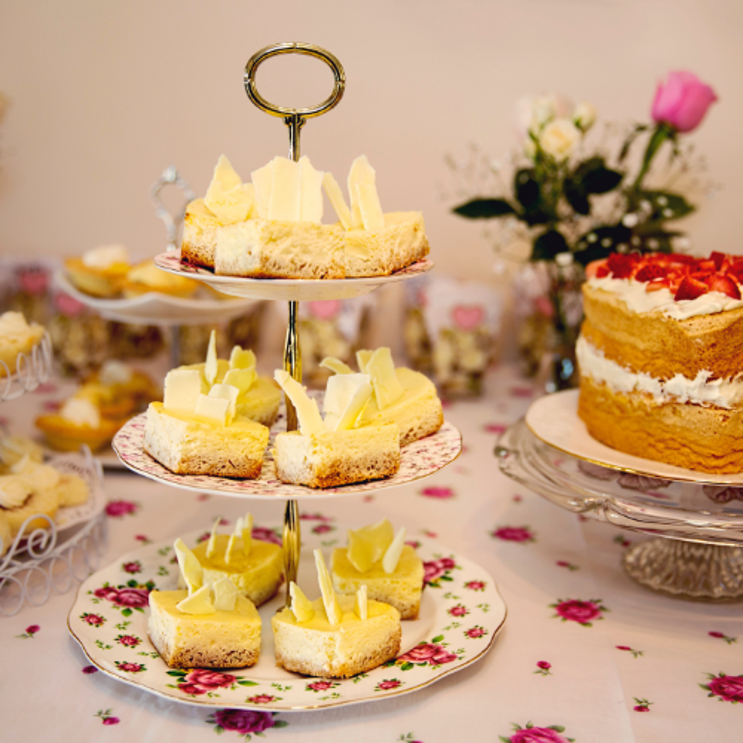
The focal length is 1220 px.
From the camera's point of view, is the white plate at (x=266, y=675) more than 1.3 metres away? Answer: no
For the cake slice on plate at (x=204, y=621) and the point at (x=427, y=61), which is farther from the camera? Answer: The more distant is the point at (x=427, y=61).
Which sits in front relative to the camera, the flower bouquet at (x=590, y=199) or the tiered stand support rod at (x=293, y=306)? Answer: The tiered stand support rod is nearer the lens.
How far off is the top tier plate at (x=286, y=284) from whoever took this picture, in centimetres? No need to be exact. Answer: Its depth is about 66 centimetres.
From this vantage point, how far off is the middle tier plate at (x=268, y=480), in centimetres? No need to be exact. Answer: It's about 72 centimetres away.
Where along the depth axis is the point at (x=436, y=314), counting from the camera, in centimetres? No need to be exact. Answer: About 126 centimetres from the camera.
